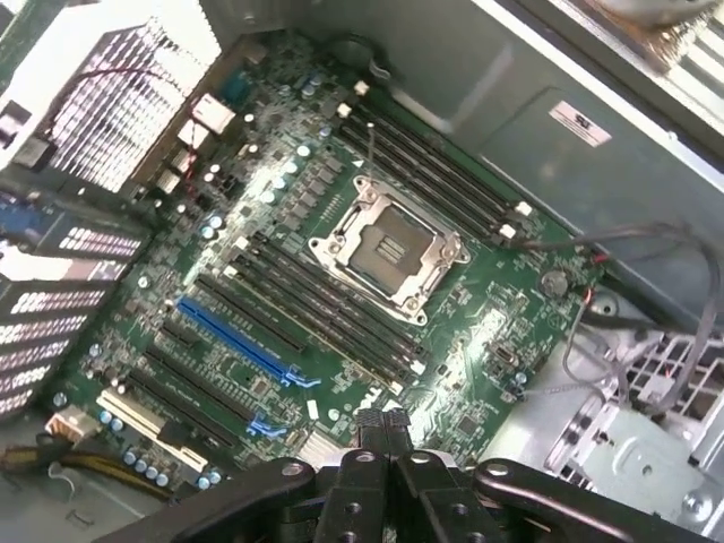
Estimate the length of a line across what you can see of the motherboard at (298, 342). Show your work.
Actual span ≈ 30.5 cm
Edges: (198, 487), (441, 136)
Span in the image = √((441 − 198)² + (487 − 136)²) = 427 px
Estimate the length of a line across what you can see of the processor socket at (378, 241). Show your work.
Actual span ≈ 8.3 cm
Edges: (342, 217), (438, 283)
Span in the image = √((438 − 342)² + (283 − 217)²) = 116 px
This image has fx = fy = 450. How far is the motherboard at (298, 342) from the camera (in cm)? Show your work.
Depth = focal length × actual span / span in the image = 450 × 30.5 / 427 = 32.1 cm
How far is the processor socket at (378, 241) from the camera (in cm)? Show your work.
Depth = focal length × actual span / span in the image = 450 × 8.3 / 116 = 32.2 cm
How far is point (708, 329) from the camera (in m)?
0.25
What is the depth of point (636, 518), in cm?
7.9
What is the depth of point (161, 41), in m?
0.23
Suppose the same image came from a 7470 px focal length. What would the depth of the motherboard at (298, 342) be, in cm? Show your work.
Depth = focal length × actual span / span in the image = 7470 × 30.5 / 427 = 533.6 cm
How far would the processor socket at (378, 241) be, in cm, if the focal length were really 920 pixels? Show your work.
Depth = focal length × actual span / span in the image = 920 × 8.3 / 116 = 65.8 cm
